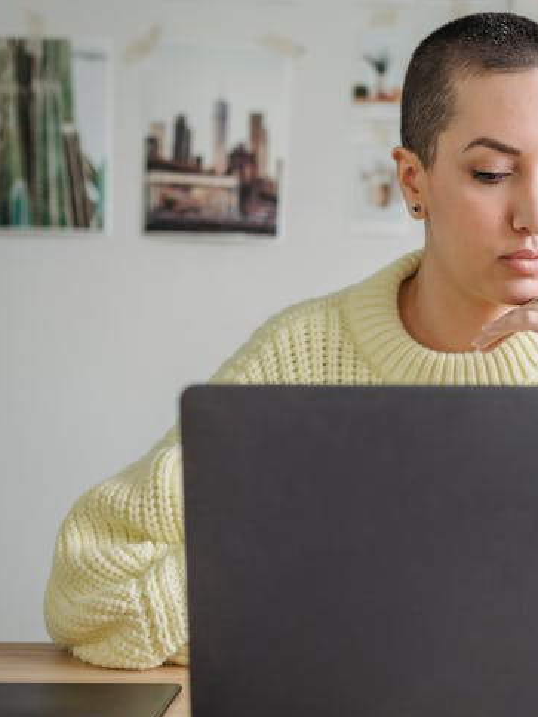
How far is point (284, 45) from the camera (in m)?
2.70
